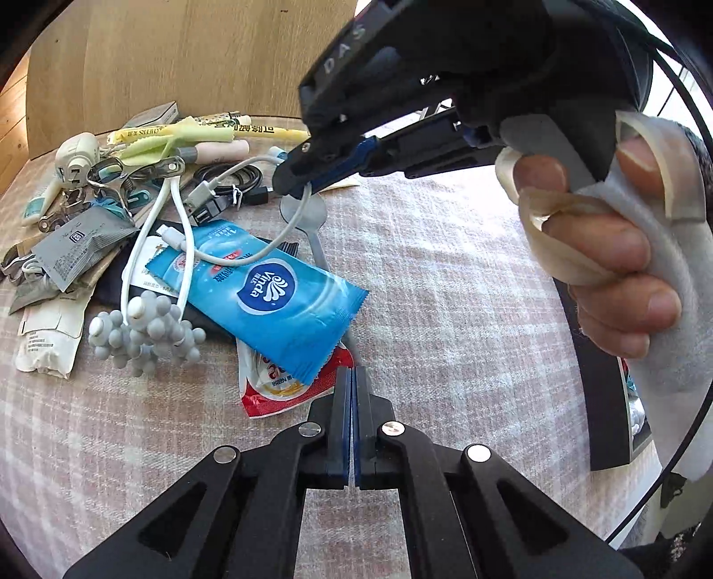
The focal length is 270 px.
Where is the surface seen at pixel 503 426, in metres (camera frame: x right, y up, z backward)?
(0.106, -0.087, -0.156)

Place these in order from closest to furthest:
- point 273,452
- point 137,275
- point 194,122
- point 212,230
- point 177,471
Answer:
point 273,452 < point 177,471 < point 137,275 < point 212,230 < point 194,122

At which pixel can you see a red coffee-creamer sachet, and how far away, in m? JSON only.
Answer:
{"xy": [276, 388], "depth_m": 0.122}

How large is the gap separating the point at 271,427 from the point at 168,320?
73 mm

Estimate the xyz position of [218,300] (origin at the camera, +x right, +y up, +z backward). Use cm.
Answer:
(-6.8, 0.1, -12.7)

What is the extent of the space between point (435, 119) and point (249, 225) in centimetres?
14.2

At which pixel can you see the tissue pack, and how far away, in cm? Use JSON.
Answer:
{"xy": [268, 294], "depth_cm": 13.2}

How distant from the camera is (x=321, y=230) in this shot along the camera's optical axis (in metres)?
0.20

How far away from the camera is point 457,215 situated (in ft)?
0.85

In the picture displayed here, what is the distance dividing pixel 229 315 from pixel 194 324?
21 millimetres

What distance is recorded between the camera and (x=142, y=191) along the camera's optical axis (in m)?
0.15

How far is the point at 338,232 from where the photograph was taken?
0.662ft

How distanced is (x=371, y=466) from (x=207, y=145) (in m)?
0.25

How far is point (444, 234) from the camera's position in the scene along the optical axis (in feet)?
0.77

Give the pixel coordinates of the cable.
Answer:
(285, 232)

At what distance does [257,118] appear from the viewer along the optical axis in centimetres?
27.3

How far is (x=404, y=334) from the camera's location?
0.566 feet

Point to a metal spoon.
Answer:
(305,214)

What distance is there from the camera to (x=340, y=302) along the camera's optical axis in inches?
5.37

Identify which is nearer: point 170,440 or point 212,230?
point 170,440

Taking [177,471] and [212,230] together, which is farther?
[212,230]
